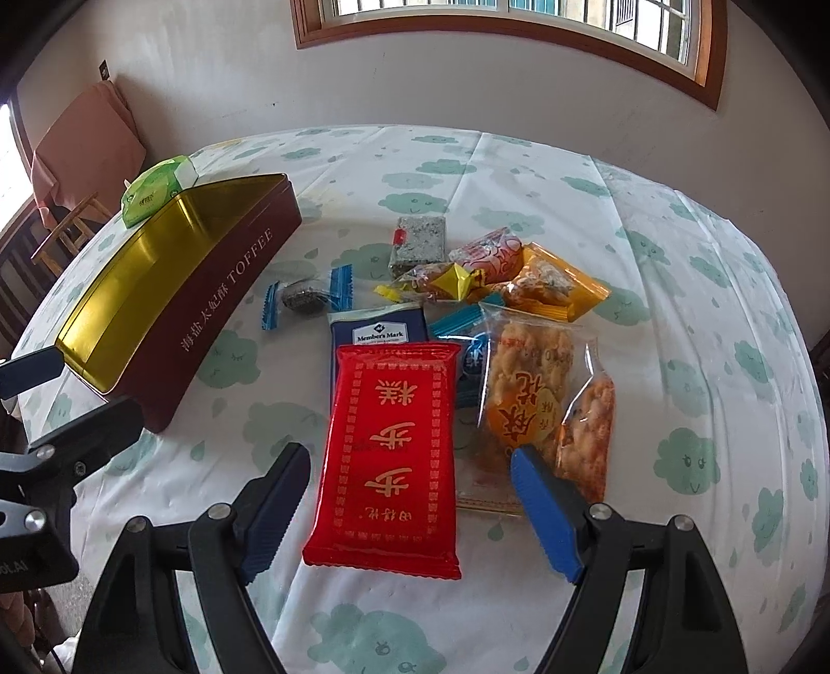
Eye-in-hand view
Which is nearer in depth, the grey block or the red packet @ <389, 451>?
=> red packet
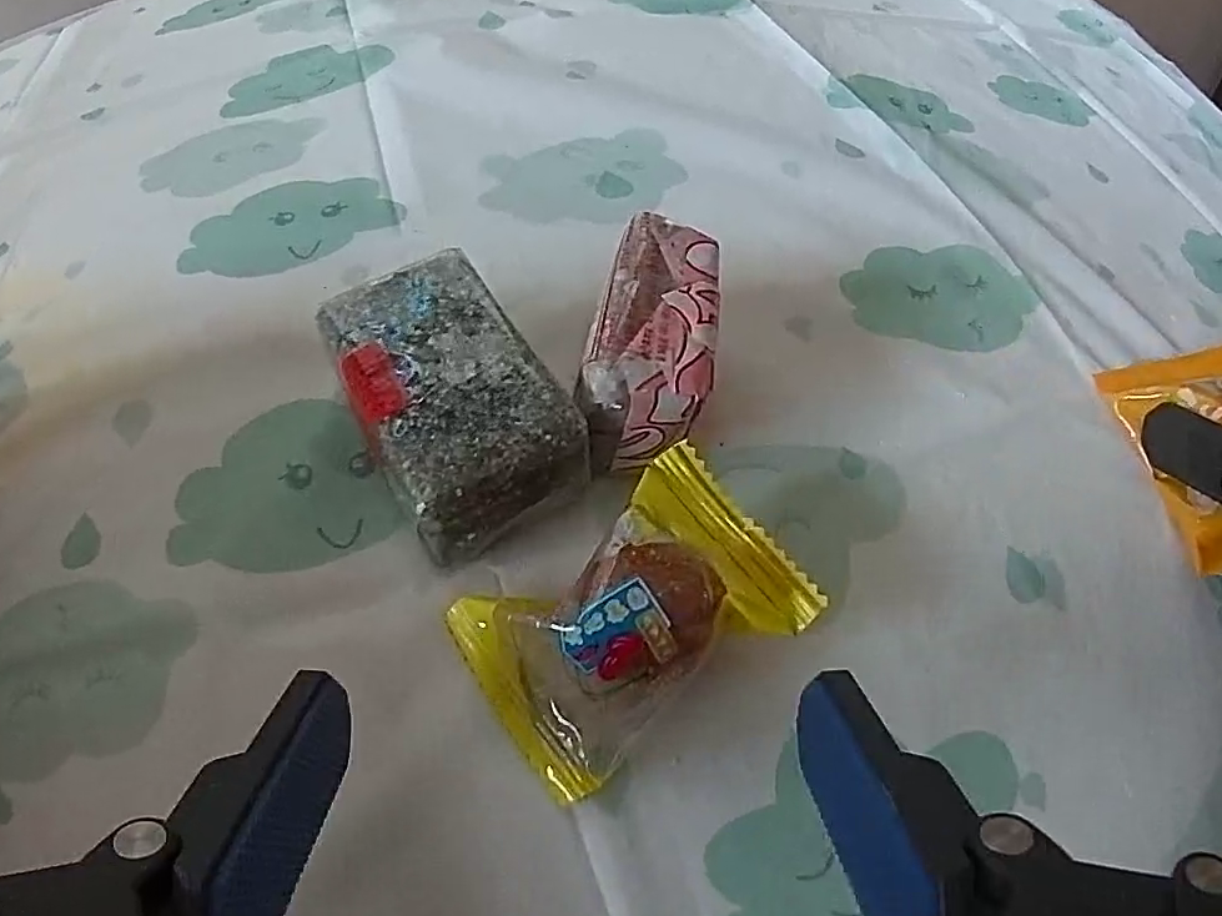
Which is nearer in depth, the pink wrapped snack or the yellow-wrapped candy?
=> yellow-wrapped candy
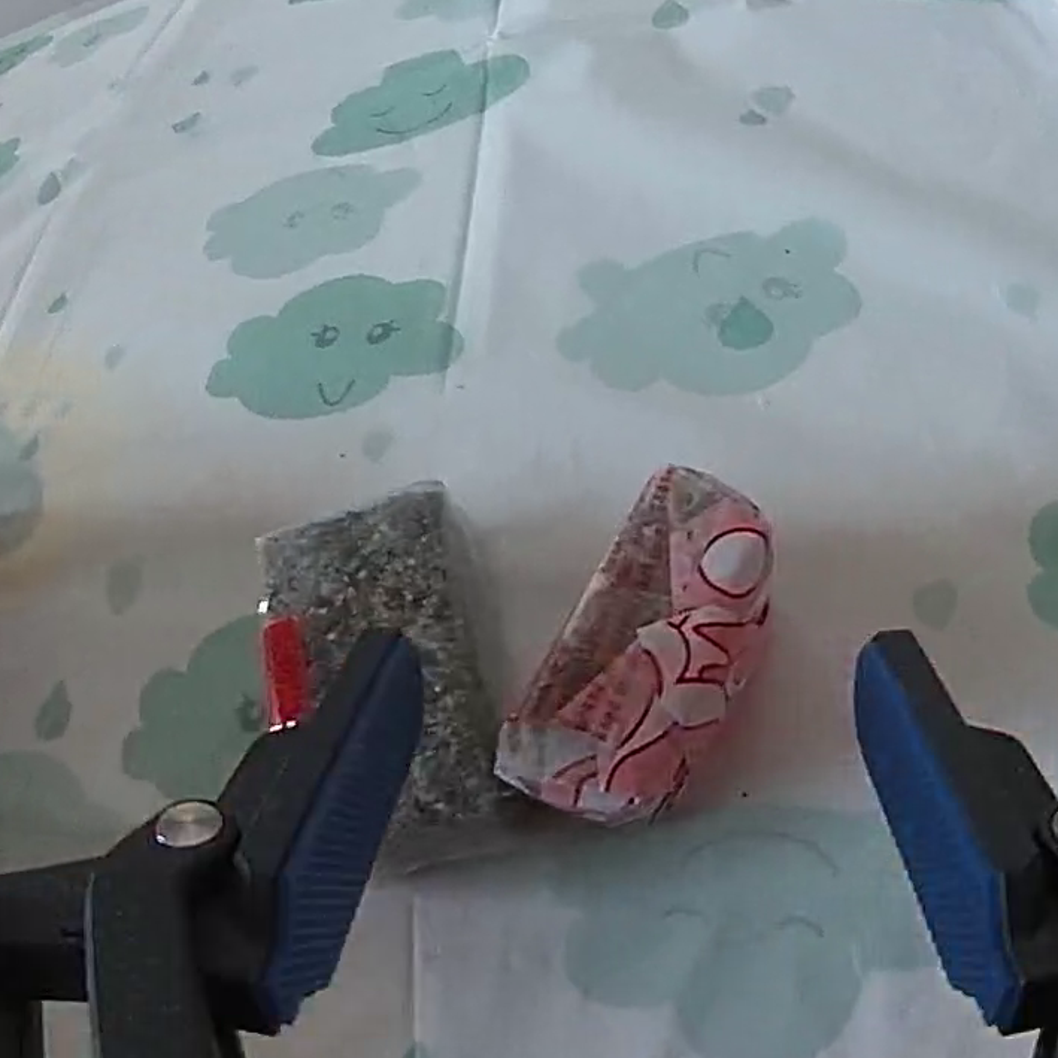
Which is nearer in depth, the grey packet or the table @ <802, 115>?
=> grey packet
